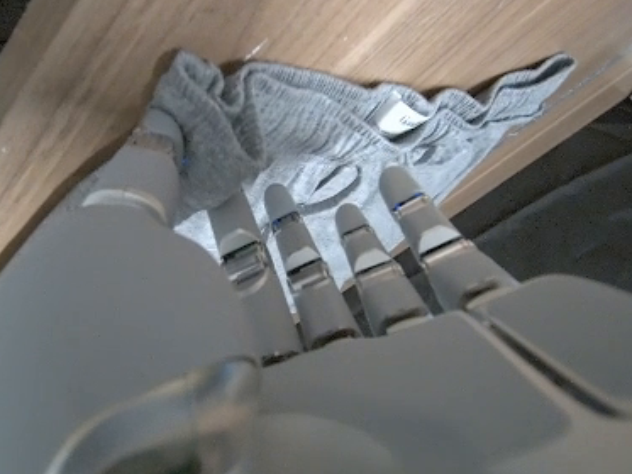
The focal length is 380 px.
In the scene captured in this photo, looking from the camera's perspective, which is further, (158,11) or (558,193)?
(558,193)

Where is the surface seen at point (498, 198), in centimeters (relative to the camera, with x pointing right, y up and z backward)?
(30.0, 5.8, -74.3)

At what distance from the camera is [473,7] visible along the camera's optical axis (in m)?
0.227

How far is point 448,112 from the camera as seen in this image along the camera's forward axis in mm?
281

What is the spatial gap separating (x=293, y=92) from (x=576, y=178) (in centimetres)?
67.8

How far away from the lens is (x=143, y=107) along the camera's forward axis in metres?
0.134

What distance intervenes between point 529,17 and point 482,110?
0.181 ft

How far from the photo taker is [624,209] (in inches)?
26.89

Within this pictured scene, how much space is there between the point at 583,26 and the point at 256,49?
1.003 ft

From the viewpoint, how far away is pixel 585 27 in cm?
35.2

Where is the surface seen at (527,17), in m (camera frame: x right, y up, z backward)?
(0.125, 0.124, -0.276)

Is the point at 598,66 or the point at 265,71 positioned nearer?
the point at 265,71

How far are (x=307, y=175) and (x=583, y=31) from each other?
0.279 metres

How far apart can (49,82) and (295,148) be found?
10.9cm

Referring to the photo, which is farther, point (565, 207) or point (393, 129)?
point (565, 207)

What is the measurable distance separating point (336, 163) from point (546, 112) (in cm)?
38.3

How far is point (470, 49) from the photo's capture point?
0.263m

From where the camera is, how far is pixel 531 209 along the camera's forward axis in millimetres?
724

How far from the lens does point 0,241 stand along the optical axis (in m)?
0.137

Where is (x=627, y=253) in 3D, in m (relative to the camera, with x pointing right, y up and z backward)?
(0.439, -0.025, -0.672)

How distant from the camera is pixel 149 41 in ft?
0.387

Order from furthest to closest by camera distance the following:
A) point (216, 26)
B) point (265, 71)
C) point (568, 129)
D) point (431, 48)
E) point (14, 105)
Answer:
point (568, 129)
point (431, 48)
point (265, 71)
point (216, 26)
point (14, 105)

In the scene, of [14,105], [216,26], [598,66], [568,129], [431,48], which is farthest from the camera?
[568,129]
